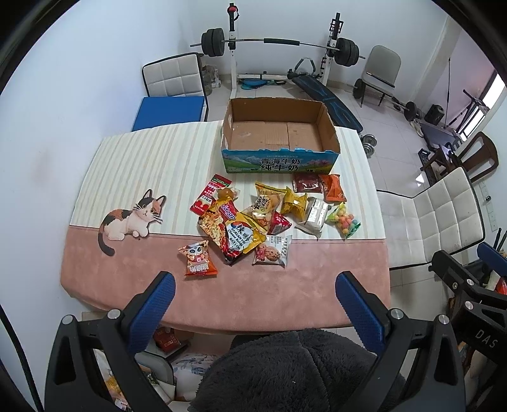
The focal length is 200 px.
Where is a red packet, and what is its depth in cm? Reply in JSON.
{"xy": [205, 201], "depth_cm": 53.2}
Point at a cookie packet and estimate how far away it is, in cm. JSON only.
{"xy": [272, 252], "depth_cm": 46.1}
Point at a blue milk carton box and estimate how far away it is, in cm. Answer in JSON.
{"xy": [268, 135], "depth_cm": 62.6}
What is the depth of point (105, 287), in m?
0.434
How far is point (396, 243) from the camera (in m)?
0.749
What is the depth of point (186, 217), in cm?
52.2
